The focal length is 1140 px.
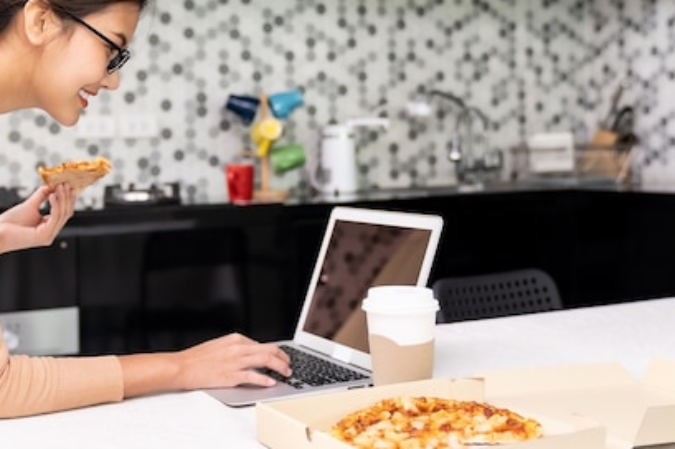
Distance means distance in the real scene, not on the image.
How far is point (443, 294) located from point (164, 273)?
117cm

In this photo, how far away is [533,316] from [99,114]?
2339 mm

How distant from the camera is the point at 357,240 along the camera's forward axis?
197 cm

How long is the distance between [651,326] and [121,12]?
1123 mm

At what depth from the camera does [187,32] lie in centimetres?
430

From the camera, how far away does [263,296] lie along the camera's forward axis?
374cm

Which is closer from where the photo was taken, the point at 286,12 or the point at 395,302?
the point at 395,302

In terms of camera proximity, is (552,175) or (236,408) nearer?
(236,408)

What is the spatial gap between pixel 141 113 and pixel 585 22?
2214mm

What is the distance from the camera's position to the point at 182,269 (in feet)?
11.8

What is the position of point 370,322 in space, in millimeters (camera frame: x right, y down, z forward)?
(47, 139, 1614)

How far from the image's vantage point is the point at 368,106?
4.71m

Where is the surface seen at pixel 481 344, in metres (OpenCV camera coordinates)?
(0.25, 0.21, 1.99)

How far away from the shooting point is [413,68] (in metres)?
4.82

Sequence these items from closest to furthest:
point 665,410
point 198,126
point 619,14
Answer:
1. point 665,410
2. point 198,126
3. point 619,14

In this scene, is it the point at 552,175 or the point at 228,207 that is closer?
the point at 228,207

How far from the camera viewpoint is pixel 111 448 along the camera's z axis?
4.42ft

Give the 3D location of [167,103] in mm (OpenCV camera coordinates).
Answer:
(-642, -459, 4269)

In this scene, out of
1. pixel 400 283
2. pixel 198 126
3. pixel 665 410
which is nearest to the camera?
pixel 665 410

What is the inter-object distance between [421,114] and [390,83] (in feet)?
0.61

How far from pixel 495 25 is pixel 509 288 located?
248cm

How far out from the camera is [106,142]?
417 centimetres

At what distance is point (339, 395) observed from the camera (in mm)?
1354
